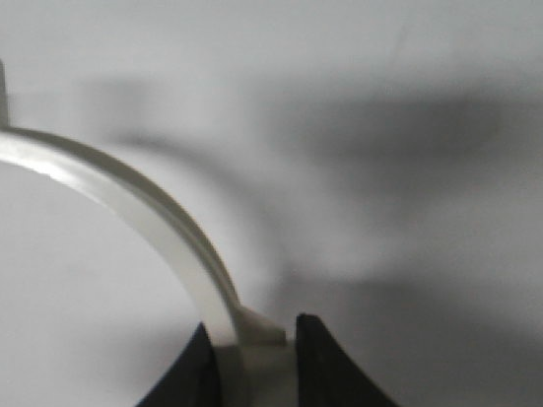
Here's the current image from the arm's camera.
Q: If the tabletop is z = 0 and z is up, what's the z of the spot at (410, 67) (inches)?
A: 0.0
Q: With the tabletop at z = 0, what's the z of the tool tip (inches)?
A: 1.4
